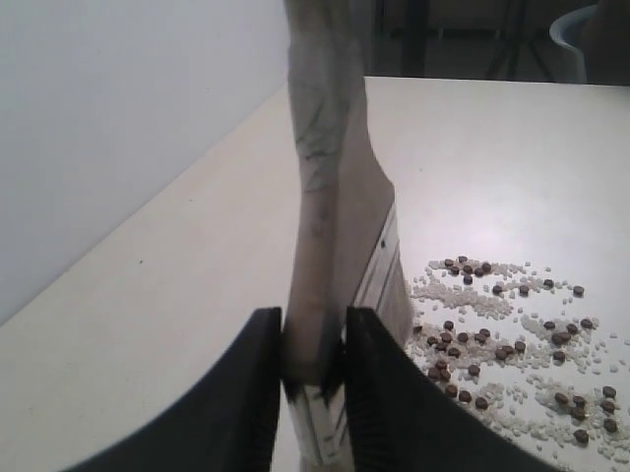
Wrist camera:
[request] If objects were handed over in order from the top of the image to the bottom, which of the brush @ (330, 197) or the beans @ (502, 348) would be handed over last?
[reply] The beans
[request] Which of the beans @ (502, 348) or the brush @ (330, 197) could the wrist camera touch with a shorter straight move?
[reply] The brush
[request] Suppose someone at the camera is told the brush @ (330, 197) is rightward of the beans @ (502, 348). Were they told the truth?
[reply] No
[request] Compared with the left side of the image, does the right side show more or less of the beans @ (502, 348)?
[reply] More
